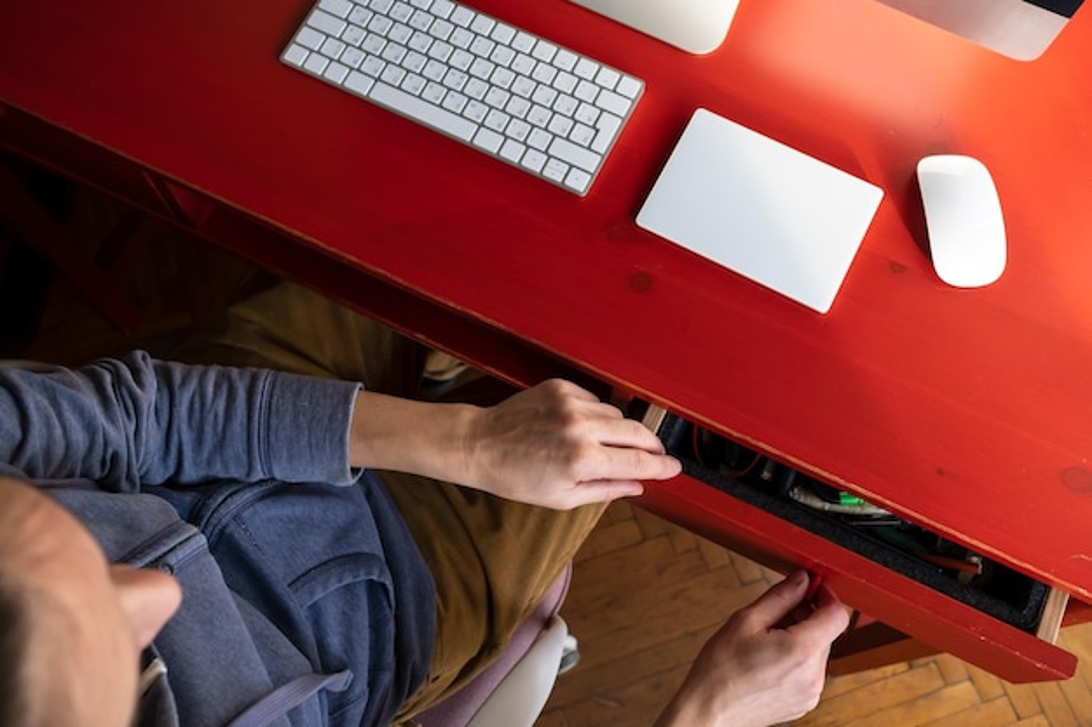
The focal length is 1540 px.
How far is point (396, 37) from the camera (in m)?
1.37
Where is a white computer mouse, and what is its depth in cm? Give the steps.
Position in the image: (963, 220)
Edge pixels: (946, 154), (979, 285)
Span in pixels = √((979 − 946)² + (285 − 154)²) = 135 px
Physical span ≈ 11.3 cm
Depth = focal length × physical span ÷ span in pixels = 1540 × 11.3 ÷ 135 = 128.9 cm
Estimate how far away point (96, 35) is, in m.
1.39
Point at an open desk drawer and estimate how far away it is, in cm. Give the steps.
Position in the image: (862, 555)
Edge pixels: (646, 422), (1075, 659)
Span in pixels = √((1075 − 646)² + (659 − 422)²) = 490 px
Physical span ≈ 40.6 cm
Depth = focal length × physical span ÷ span in pixels = 1540 × 40.6 ÷ 490 = 127.6 cm
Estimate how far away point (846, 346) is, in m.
1.27
